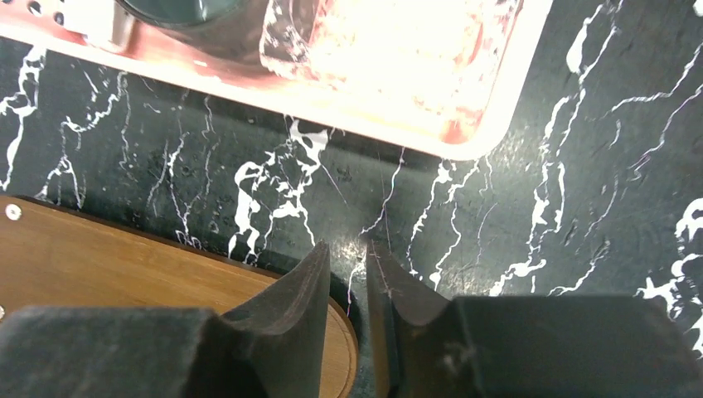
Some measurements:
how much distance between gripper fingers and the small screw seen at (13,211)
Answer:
254mm
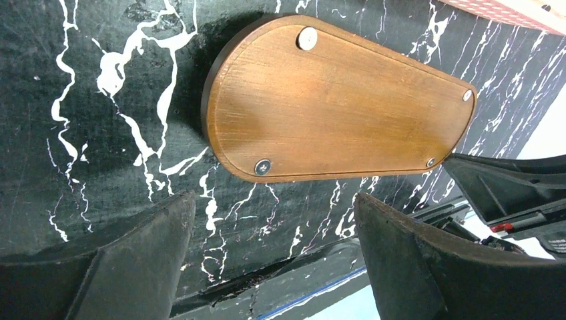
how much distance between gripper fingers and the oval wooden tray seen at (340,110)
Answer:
83mm
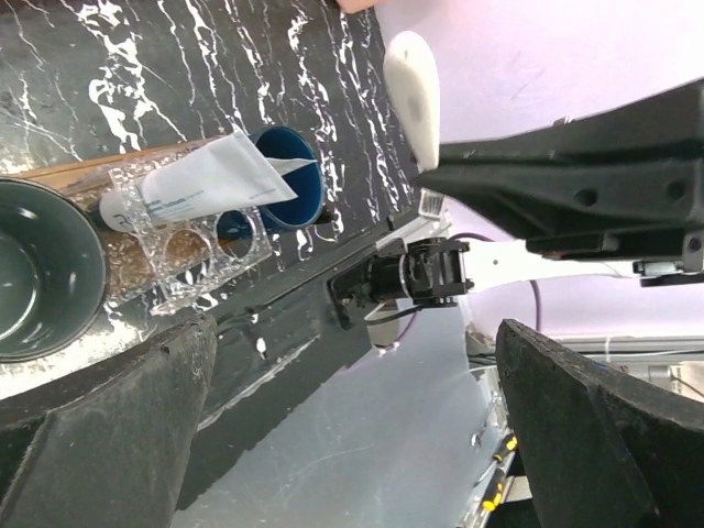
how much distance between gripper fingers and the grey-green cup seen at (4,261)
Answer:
256mm
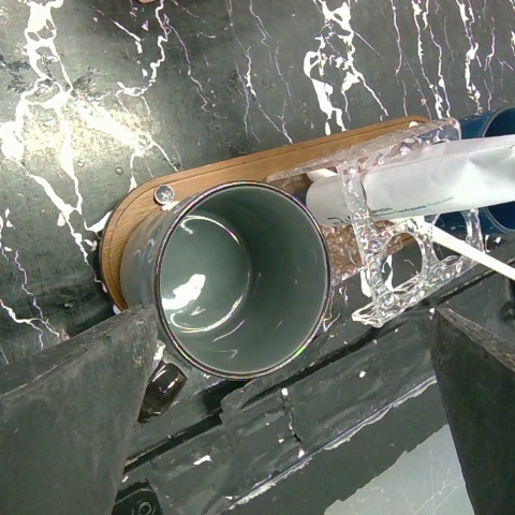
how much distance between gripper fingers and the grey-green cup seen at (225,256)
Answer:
148mm
